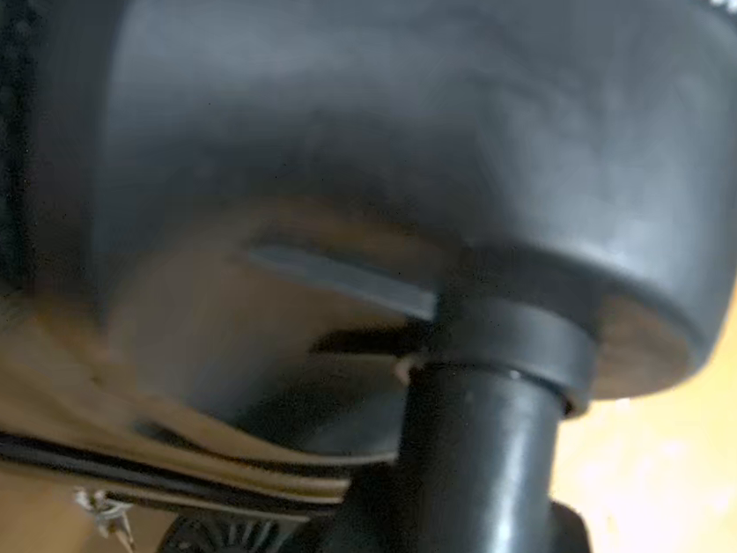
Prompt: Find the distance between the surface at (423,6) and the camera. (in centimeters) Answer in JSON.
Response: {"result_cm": 4.6}

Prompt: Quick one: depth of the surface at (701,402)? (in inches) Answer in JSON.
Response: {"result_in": 11.1}

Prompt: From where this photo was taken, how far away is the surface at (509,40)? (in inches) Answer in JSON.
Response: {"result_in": 1.8}

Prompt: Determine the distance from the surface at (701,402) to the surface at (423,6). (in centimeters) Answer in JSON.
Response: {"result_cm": 29.6}

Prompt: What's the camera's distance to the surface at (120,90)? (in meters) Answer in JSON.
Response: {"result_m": 0.046}

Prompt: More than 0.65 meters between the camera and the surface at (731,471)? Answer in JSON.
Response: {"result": false}

